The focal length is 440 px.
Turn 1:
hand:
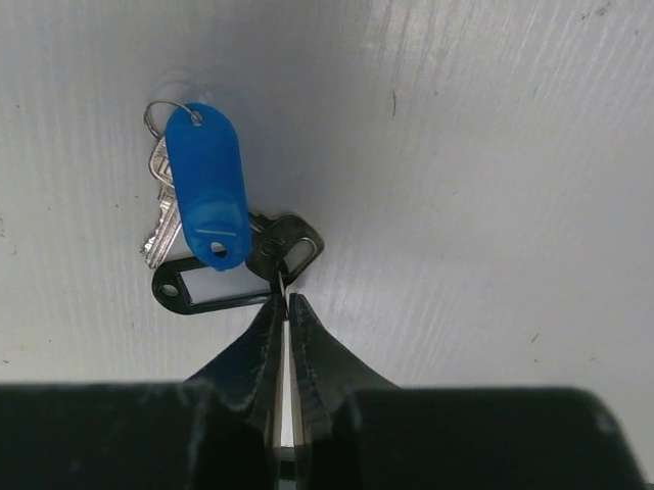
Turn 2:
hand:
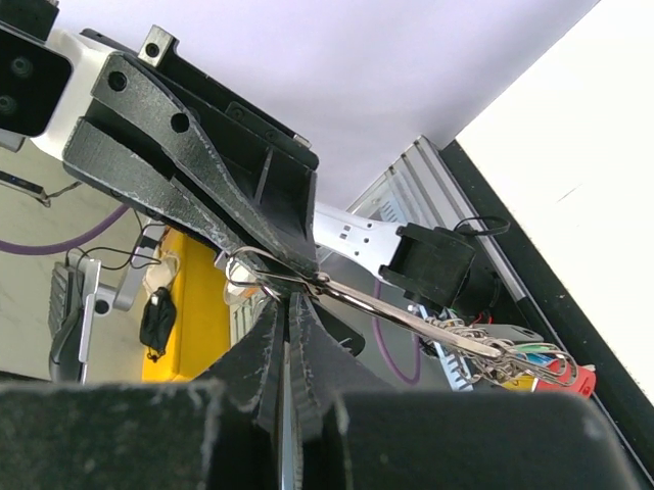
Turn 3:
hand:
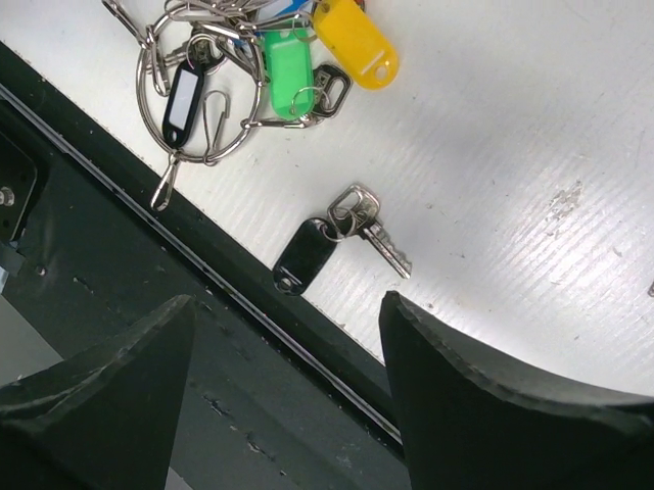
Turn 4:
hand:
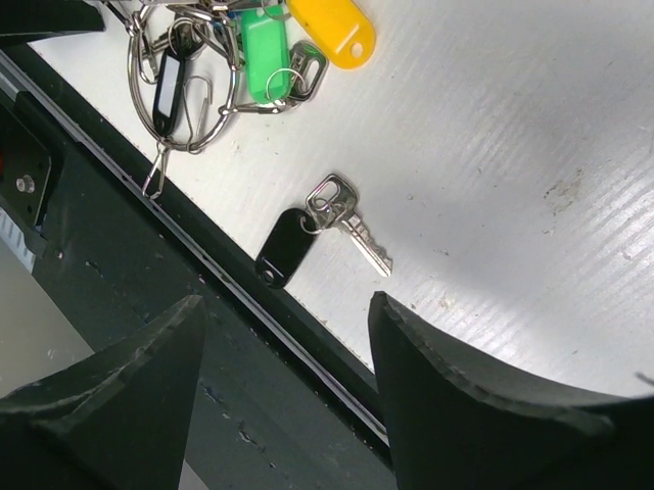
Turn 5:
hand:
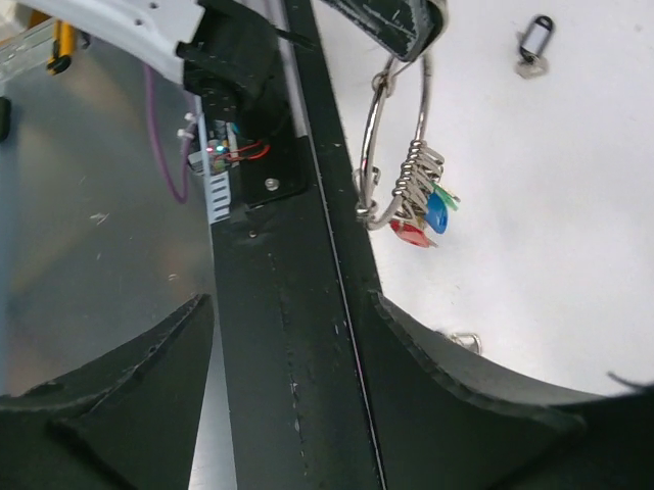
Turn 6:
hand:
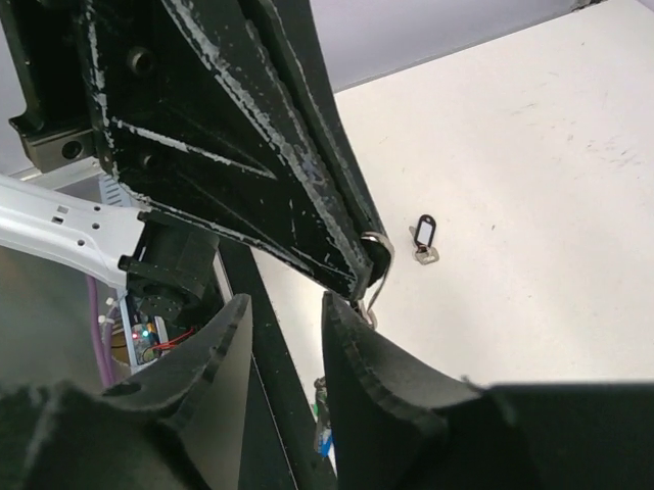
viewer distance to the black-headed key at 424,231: 52.0 centimeters
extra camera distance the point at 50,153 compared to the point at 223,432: 4.1 centimeters
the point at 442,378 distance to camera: 8.0 centimeters
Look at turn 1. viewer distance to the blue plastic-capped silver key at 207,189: 11.7 centimeters
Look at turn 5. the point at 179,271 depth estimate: 46.7 centimeters
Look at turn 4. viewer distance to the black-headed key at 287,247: 22.0 centimeters
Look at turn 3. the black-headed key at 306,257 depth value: 23.2 centimeters
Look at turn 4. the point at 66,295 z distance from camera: 32.3 centimeters
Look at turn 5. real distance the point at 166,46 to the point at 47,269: 33.7 centimeters
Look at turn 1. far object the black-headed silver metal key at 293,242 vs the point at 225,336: The point at 225,336
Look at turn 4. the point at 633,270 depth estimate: 16.2 centimeters
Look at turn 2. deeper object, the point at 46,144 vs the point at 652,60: The point at 652,60
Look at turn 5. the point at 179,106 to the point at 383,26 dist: 45.6 centimeters
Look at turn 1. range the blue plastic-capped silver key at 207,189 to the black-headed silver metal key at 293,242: 3.6 centimeters
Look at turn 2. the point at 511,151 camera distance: 59.4 centimeters
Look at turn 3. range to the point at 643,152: 18.5 centimeters
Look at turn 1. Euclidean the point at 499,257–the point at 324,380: 9.5 centimeters
